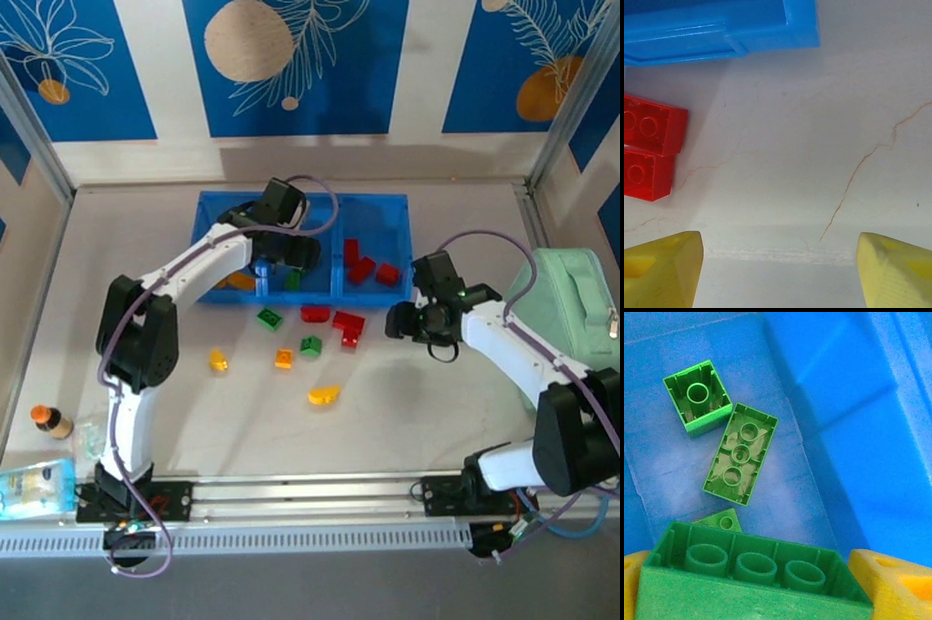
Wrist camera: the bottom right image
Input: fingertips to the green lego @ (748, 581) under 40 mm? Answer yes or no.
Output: Yes
